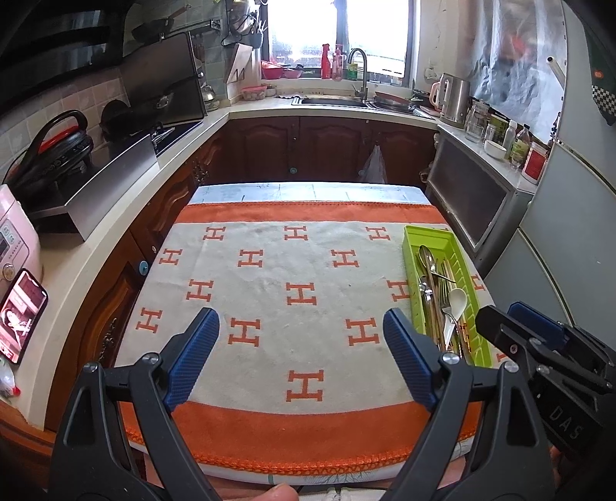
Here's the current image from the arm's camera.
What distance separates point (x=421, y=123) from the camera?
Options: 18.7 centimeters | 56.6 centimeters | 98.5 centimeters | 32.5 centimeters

98.5 centimeters

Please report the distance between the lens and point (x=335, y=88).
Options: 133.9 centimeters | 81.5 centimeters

133.9 centimeters

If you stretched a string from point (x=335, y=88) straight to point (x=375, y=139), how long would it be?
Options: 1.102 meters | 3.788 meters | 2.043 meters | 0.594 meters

0.594 meters

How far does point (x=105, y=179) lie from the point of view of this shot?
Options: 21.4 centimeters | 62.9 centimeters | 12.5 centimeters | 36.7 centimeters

36.7 centimeters

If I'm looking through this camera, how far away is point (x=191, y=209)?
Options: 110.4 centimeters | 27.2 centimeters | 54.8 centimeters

54.8 centimeters

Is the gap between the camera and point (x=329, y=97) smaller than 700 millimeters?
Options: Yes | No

No

